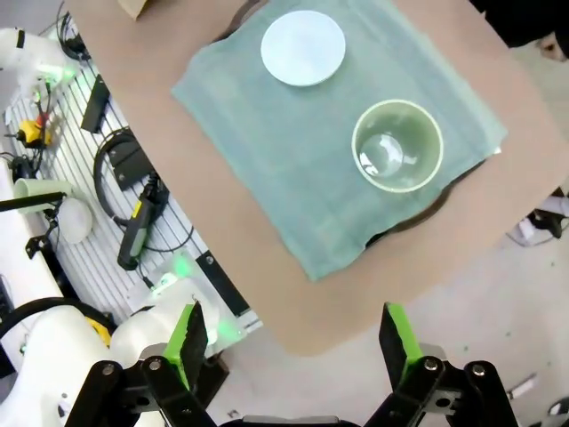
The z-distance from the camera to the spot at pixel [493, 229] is 42.6 cm.
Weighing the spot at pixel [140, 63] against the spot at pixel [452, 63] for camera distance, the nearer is the spot at pixel [452, 63].
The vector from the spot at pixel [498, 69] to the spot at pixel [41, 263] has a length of 114.7 cm.
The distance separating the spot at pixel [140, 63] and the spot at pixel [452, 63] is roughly 52.7 cm.
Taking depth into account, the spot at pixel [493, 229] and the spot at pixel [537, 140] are 16.4 cm apart.
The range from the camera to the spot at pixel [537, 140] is 39.1 cm.
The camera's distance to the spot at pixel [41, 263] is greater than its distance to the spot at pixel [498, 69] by 33.9 cm.
